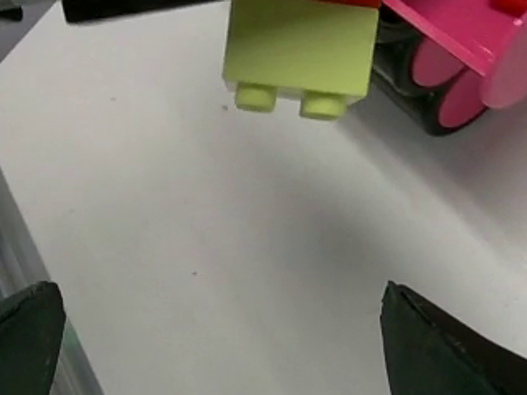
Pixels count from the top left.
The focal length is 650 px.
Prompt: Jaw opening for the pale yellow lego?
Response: 0.8 inches

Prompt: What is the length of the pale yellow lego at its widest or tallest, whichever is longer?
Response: 1.2 inches

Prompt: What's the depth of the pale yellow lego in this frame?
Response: 5.5 inches

